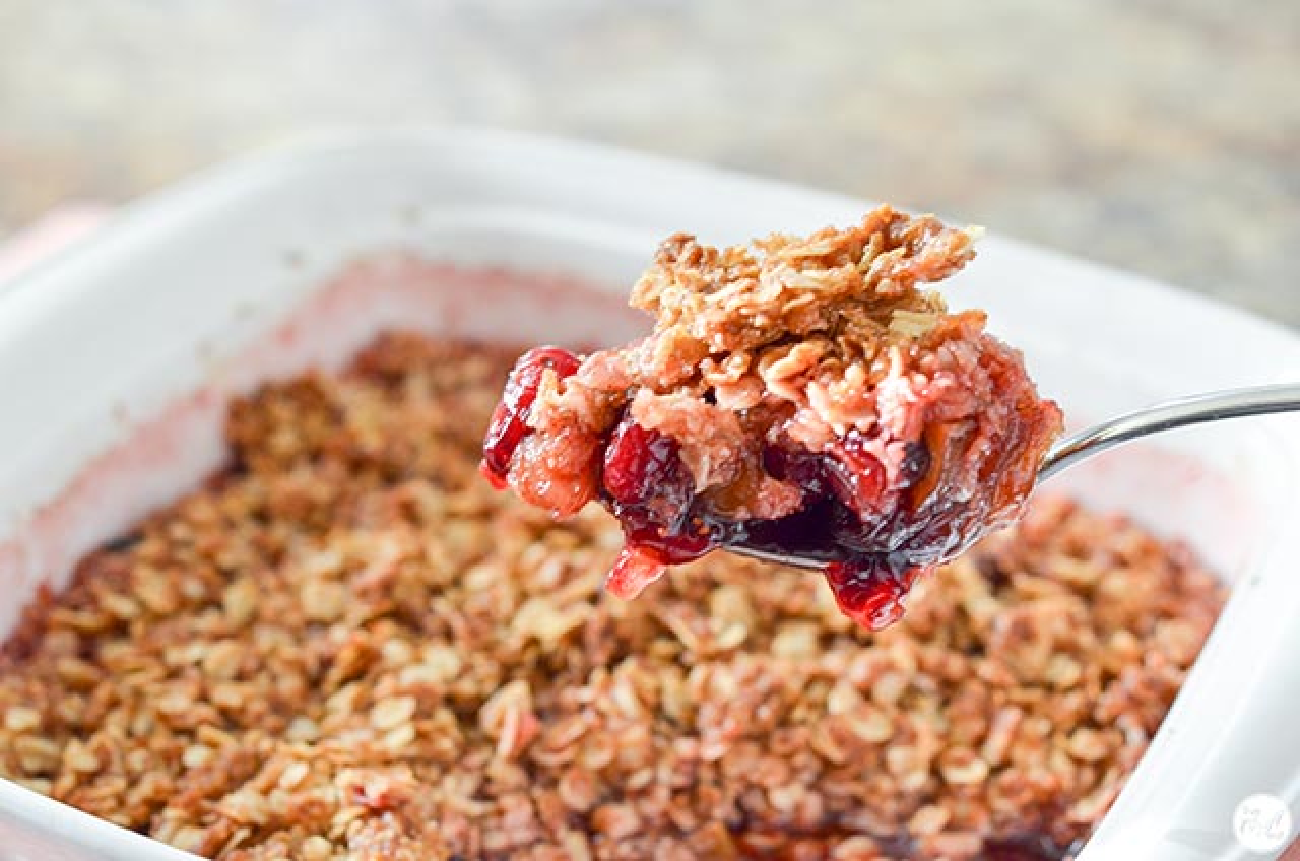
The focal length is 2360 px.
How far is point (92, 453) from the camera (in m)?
0.43
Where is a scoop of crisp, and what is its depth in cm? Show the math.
Location: (787, 415)
Opposite edges: (490, 431), (1051, 403)
Span in pixels = √((1051 − 490)² + (431 − 403)²) = 562 px
Real span ≈ 8.0 cm
Distance = focal length × real span / span in pixels = 2360 × 8.0 / 562 = 33.6 cm
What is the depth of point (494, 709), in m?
0.40
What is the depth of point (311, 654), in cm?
41.1
